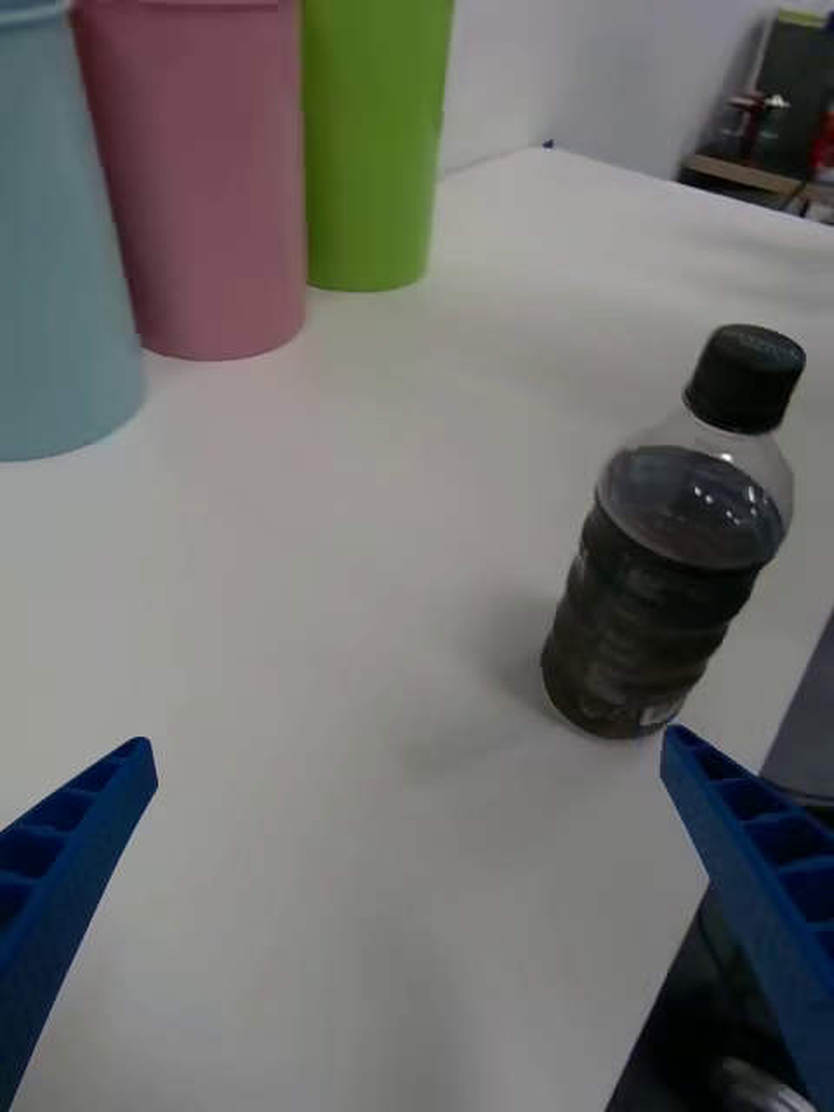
To grasp the PET bottle @ [678, 565], the gripper must open about 6.5 centimetres.
The camera sees the PET bottle @ [678, 565] at a depth of 23.5 centimetres.
Seen from the camera, the pink bin @ [202, 174] lies at a depth of 42.9 centimetres.
Of the pair the lime green bin @ [372, 139] and the light blue bin @ [52, 244], the one farther out is the lime green bin.
